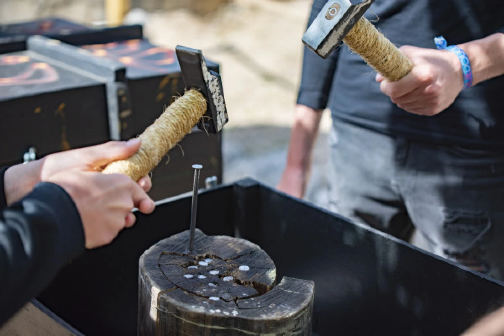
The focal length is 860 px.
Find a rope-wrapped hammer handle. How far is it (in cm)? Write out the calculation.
Position in the image: (162, 135)
Edges: (125, 174), (202, 95)
Apparent span = √((202 - 125)² + (174 - 95)²) = 110 px
Real span ≈ 13.1 cm
Depth = focal length · real span / apparent span = 860 · 13.1 / 110 = 102.4 cm
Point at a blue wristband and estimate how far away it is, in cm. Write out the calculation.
Position in the image: (461, 57)
Edges: (440, 36), (472, 83)
Apparent span = √((472 - 440)² + (83 - 36)²) = 57 px
Real span ≈ 7.7 cm
Depth = focal length · real span / apparent span = 860 · 7.7 / 57 = 116.2 cm
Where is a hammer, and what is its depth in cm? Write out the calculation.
Position in the image: (179, 116)
Edges: (130, 177), (214, 72)
Apparent span = √((214 - 130)² + (177 - 72)²) = 134 px
Real span ≈ 16.2 cm
Depth = focal length · real span / apparent span = 860 · 16.2 / 134 = 104.0 cm
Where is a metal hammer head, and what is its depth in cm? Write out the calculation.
Position in the image: (204, 86)
Edges: (186, 47), (221, 129)
Apparent span = √((221 - 186)² + (129 - 47)²) = 89 px
Real span ≈ 10.9 cm
Depth = focal length · real span / apparent span = 860 · 10.9 / 89 = 105.3 cm
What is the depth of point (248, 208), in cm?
129.4
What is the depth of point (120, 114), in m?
1.448
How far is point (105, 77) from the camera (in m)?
1.448
